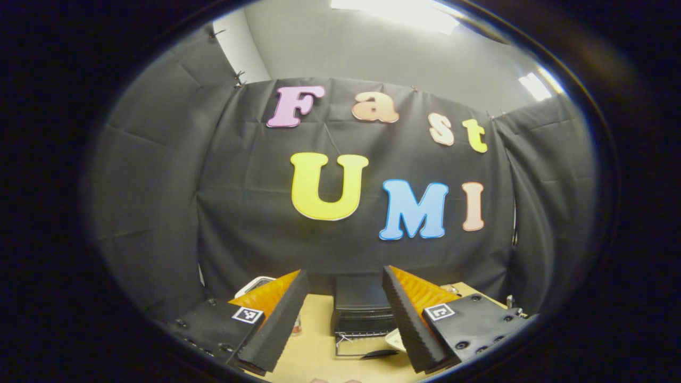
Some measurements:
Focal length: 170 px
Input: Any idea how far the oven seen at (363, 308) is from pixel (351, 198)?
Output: 505 mm
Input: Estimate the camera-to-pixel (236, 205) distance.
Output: 703 mm
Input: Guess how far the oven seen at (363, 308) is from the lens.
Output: 378 mm
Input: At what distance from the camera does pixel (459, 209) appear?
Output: 762 mm
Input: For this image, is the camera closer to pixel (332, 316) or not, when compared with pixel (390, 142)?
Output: yes
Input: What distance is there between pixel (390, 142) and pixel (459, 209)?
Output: 564 mm
